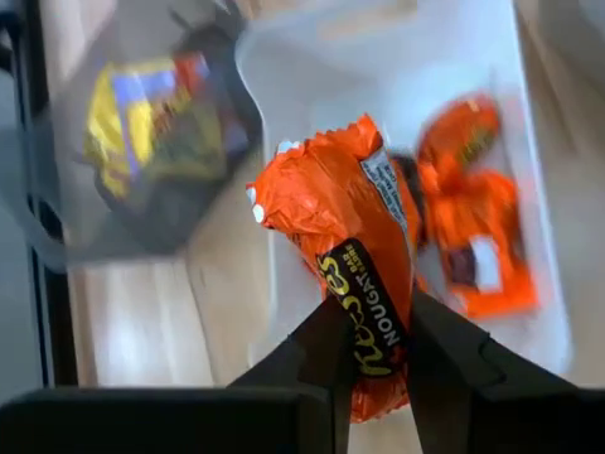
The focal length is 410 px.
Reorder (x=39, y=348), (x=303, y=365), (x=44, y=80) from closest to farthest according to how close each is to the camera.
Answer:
(x=303, y=365) → (x=39, y=348) → (x=44, y=80)

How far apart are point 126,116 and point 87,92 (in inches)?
2.02

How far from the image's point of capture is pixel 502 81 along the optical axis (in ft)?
0.68

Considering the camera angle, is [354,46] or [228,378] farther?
[228,378]

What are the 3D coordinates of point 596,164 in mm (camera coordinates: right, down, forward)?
(162, -34, 210)

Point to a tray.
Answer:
(538, 254)

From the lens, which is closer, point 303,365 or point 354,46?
point 303,365

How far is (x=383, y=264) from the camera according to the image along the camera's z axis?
0.09 meters

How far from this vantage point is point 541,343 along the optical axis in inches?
6.54

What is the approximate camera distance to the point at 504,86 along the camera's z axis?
20.0cm

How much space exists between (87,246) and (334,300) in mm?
213

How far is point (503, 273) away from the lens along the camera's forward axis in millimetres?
197

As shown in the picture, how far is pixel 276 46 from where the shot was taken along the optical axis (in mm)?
228

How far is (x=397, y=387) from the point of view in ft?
0.30

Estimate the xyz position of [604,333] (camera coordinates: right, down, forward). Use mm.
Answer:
(158, 56, 198)

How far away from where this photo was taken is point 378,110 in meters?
0.27

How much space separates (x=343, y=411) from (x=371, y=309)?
24 millimetres

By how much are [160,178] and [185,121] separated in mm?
40
